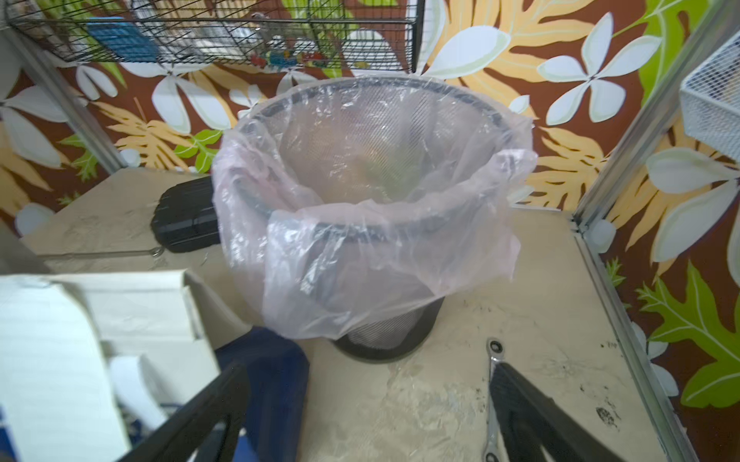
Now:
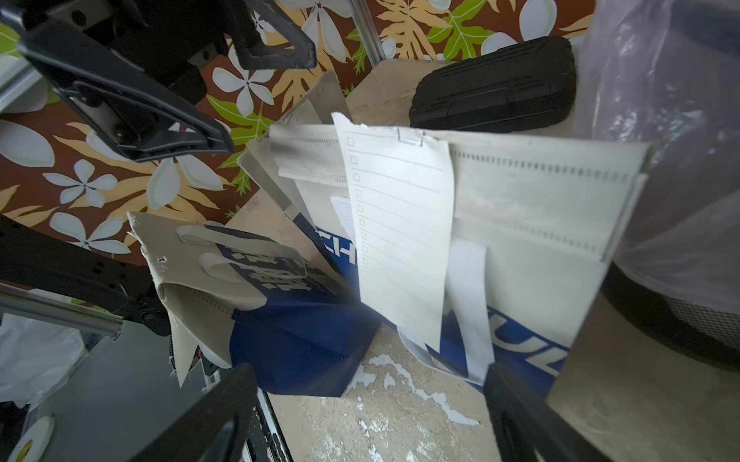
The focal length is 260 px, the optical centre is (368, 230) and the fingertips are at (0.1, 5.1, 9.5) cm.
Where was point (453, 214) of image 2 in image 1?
[97, 338]
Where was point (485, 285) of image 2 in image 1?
[149, 388]
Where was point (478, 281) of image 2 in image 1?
[140, 387]
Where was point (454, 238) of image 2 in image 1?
[109, 357]
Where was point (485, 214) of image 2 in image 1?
[121, 331]
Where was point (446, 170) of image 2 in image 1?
[72, 304]
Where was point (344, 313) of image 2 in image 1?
out of view
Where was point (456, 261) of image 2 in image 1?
[118, 376]
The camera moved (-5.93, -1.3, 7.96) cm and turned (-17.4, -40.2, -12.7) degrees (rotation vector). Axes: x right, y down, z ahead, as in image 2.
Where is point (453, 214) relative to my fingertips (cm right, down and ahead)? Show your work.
In image 1: (97, 338)
Lens distortion: small
Without the rotation = (97, 338) rotated by (17.4, 40.2, 12.7) degrees = (341, 208)
Parallax in x = 341 - 453 = -112 px
Pixels from centre = 341 - 368 = -27 px
Depth = (focal length × move right - pixels from centre × move ahead) / parallax = (260 × (-5.93) - (-27) × 7.96) / (-112) = (-1541.8 - (-214.92)) / (-112) = -1326.88 / (-112) = 11.8 cm
Right of the camera = (x - centre x) × depth / focal length = (453 - 368) × 11.8 / 260 = 3.9 cm
Down from the camera = (y - centre y) × depth / focal length = (214 - 230) × 11.8 / 260 = -0.7 cm
Offset = (right, down, depth) - fingertips = (3.9, -0.7, 11.8) - (0.1, 5.1, 9.5) = (3.8, -5.8, 2.3) cm
Would the fingertips close on that exact spot? no
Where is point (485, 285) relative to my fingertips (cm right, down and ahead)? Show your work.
In image 1: (149, 388)
Lens distortion: small
Without the rotation = (149, 388) rotated by (17.4, 40.2, 12.7) degrees = (364, 251)
Parallax in x = 364 - 485 = -121 px
Pixels from centre = 364 - 368 = -4 px
Depth = (focal length × move right - pixels from centre × move ahead) / parallax = (260 × (-5.93) - (-4) × 7.96) / (-121) = (-1541.8 - (-31.84)) / (-121) = -1509.96 / (-121) = 12.5 cm
Right of the camera = (x - centre x) × depth / focal length = (485 - 368) × 12.5 / 260 = 5.6 cm
Down from the camera = (y - centre y) × depth / focal length = (285 - 230) × 12.5 / 260 = 2.6 cm
Offset = (right, down, depth) - fingertips = (5.6, 2.6, 12.5) - (0.1, 5.1, 9.5) = (5.5, -2.5, 3.0) cm
Would the fingertips close on that exact spot? no
